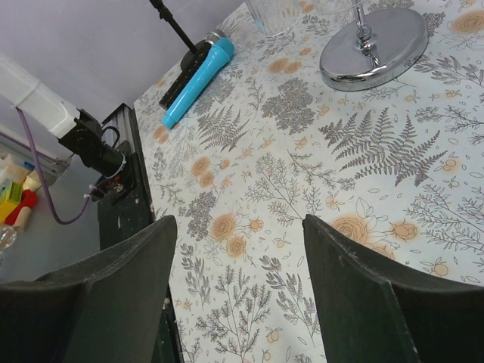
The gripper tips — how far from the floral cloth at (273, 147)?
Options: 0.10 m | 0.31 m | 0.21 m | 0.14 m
0.31 m
